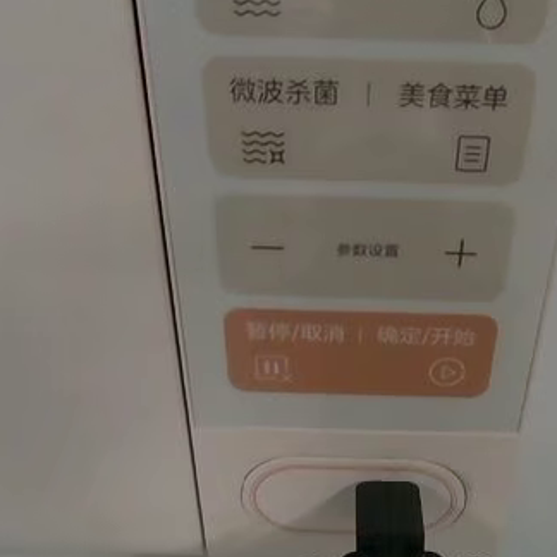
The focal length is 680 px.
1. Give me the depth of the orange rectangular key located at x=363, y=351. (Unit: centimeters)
around 14.9 cm
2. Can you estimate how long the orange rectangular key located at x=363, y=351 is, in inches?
around 2.3 in
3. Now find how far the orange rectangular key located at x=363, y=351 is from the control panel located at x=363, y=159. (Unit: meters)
around 0.045 m
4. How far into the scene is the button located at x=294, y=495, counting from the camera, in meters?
around 0.173 m
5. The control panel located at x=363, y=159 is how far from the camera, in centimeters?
around 12.6 cm
